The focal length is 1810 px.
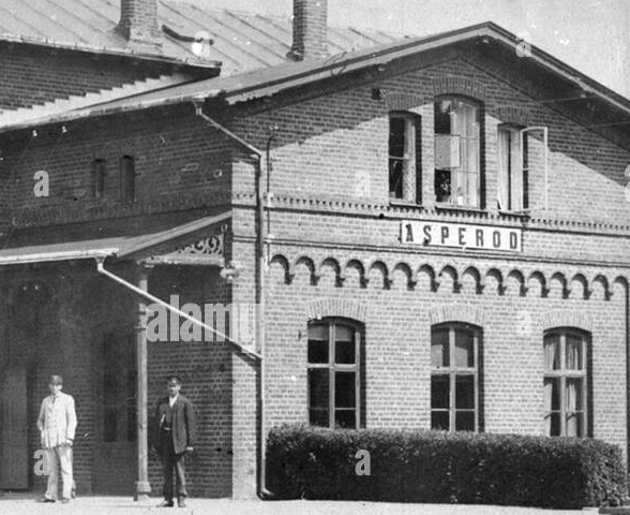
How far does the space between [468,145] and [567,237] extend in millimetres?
2564

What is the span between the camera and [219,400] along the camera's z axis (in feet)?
82.5

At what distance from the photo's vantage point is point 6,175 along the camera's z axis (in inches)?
1155

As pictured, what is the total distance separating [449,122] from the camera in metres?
28.1

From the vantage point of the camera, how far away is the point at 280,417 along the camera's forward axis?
1007 inches

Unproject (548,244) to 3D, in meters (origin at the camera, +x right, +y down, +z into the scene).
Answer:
(3.72, -0.21, 29.28)

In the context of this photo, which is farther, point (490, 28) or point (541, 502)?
point (490, 28)

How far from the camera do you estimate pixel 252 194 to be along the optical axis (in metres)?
25.6

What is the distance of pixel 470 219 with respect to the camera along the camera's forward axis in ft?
92.4

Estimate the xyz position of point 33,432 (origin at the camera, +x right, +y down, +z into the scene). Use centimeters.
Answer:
(-448, 278, 2847)

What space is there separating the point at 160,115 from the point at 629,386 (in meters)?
9.35

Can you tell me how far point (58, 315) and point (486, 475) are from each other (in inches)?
305

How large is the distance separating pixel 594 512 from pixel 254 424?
18.1ft

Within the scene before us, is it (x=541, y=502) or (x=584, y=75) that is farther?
(x=584, y=75)

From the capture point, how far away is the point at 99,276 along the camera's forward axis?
25288 millimetres

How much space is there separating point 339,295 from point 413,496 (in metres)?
3.72

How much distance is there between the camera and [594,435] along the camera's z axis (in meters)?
29.8

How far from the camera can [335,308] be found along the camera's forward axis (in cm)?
2642

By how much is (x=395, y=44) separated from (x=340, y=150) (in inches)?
67.7

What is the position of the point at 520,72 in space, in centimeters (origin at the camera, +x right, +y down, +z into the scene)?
(321, -289, 2887)
